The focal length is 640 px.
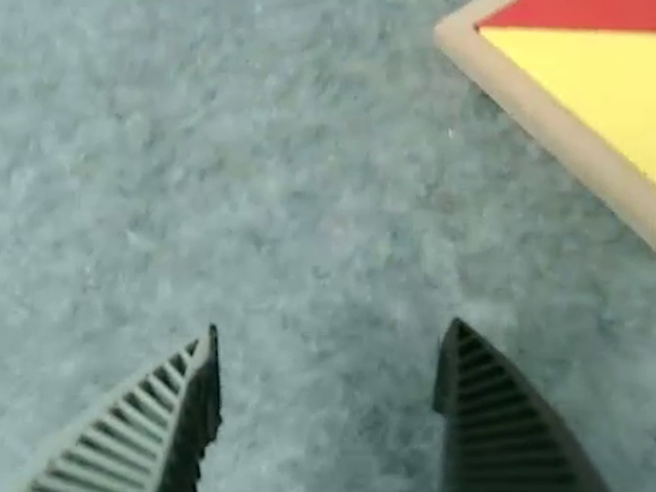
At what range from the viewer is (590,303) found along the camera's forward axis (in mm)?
195

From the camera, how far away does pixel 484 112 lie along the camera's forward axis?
23.1cm

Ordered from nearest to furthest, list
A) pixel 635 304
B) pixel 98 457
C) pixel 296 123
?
pixel 98 457, pixel 635 304, pixel 296 123

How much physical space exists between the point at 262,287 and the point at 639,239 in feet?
0.385

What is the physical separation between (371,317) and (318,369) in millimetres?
23

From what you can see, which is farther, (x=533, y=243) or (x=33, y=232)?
(x=33, y=232)

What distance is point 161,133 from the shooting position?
247 millimetres

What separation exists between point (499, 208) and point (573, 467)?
13.5 cm

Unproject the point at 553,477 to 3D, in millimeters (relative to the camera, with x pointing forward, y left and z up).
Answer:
(87, -29, -30)

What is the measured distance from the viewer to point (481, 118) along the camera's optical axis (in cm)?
23.1

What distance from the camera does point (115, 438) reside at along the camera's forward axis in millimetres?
93

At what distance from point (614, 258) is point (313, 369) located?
97 mm

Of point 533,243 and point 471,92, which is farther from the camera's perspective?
point 471,92

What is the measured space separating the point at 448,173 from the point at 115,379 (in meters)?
0.131

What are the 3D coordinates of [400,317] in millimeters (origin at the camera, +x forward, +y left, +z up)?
(200, -22, -22)

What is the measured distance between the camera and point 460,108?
234 millimetres

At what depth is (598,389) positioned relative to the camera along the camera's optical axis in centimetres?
18.4

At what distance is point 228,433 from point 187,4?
0.618 feet

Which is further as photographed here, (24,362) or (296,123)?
(296,123)

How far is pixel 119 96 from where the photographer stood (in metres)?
0.259

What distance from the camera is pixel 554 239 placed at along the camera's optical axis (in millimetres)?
206

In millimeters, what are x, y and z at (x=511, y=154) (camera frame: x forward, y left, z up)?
(222, -62, 31)

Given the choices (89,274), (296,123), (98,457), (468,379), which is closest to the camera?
(98,457)
